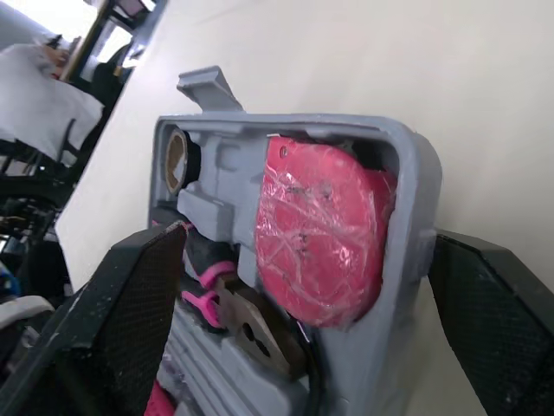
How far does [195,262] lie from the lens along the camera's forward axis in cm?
16.0

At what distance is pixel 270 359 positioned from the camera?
0.12m

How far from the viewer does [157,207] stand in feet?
0.70

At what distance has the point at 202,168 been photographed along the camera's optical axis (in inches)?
7.35

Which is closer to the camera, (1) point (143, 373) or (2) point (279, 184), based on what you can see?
(1) point (143, 373)

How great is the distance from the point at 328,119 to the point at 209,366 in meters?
0.12

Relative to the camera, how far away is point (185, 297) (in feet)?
0.58

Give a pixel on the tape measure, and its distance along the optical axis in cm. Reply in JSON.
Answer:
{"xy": [320, 235], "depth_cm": 9.2}

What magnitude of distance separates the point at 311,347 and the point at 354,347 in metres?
0.03

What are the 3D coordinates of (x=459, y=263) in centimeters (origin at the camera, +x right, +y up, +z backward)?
(4.1, -1.2, -7.6)

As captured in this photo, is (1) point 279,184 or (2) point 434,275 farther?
(1) point 279,184

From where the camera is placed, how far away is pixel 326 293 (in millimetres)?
91

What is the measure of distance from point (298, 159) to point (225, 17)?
0.37 meters

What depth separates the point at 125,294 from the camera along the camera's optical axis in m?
0.06

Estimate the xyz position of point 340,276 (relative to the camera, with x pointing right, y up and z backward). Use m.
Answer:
(0.017, -0.017, -0.089)

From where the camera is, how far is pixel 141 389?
0.227 ft

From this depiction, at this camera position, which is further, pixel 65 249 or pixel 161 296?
pixel 65 249

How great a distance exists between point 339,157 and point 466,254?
37mm
